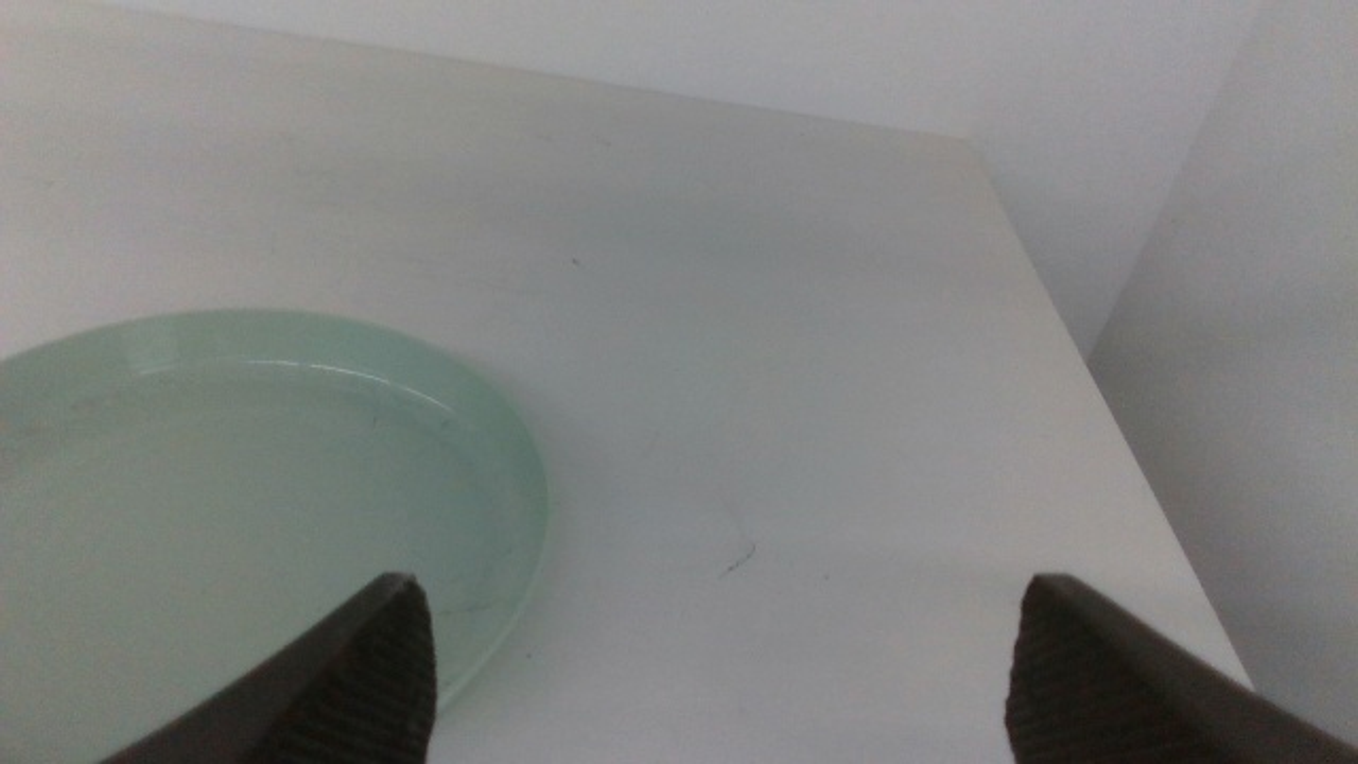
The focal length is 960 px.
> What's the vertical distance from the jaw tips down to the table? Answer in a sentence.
The drop is 12.4 cm.
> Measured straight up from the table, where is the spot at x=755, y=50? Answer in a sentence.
Its height is 3.6 cm.
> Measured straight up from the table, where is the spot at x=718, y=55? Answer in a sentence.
Its height is 2.9 cm.
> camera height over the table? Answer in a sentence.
It's 21.8 cm up.
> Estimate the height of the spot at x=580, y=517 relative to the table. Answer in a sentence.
It's 0.0 cm up.
